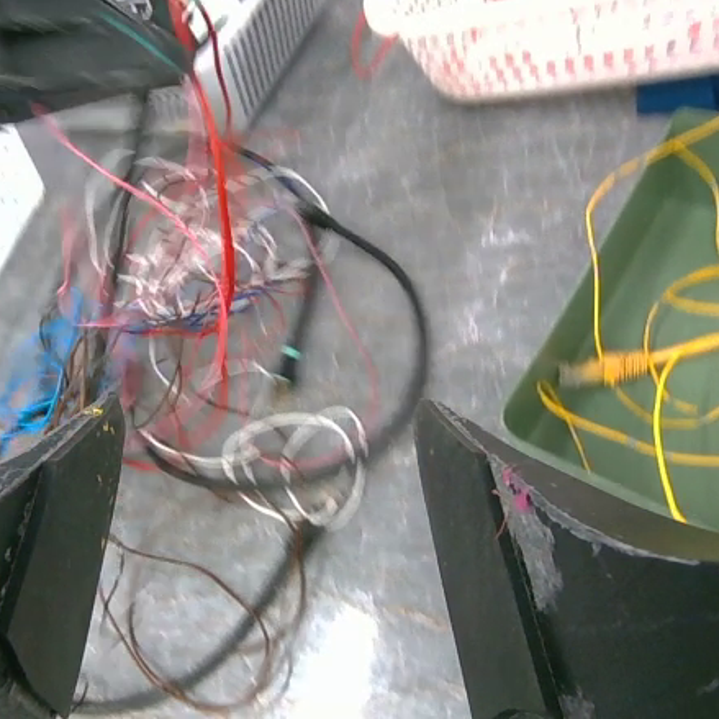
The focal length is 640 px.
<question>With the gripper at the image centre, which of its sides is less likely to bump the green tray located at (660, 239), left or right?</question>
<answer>left</answer>
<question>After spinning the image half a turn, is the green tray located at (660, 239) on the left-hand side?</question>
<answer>yes</answer>
